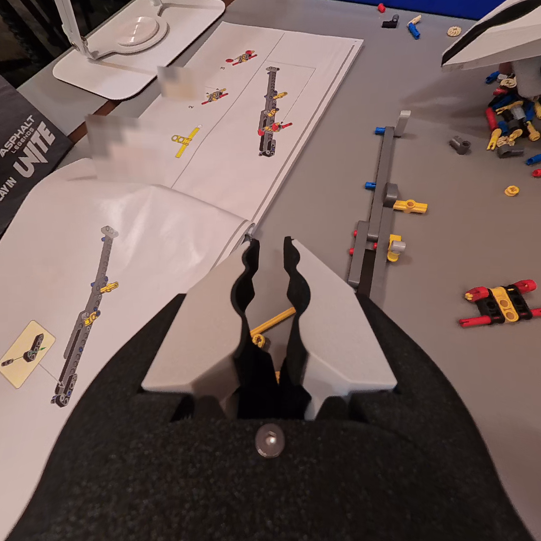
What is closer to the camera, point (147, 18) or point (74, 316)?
point (74, 316)

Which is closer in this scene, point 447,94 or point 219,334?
point 219,334

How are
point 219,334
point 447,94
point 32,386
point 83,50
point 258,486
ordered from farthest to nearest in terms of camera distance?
point 83,50
point 447,94
point 32,386
point 219,334
point 258,486

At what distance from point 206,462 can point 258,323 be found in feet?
0.435

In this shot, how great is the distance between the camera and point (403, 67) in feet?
0.841

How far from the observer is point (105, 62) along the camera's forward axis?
0.333m

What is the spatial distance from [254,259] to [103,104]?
33.7cm

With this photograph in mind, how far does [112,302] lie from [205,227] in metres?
0.094

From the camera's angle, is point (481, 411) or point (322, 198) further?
point (322, 198)

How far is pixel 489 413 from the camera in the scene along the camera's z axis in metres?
0.140

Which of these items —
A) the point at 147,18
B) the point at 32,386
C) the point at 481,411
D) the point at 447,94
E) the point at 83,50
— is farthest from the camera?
the point at 147,18

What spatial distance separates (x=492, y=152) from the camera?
20.3 centimetres

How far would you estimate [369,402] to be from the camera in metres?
0.060

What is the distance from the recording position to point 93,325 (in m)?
0.192

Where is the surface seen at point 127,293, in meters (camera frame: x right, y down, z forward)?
(-0.113, 0.018, 0.196)

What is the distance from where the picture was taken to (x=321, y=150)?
0.231m

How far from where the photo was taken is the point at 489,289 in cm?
15.8

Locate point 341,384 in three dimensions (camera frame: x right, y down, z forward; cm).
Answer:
(1.9, 3.0, 6.4)

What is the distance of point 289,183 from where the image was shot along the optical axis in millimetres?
223

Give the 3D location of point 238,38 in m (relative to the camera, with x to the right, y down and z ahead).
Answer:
(-0.041, -0.295, 0.311)

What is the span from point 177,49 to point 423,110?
31.5 cm

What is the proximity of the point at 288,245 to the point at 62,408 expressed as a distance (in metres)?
0.196

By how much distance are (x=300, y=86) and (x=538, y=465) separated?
0.350m
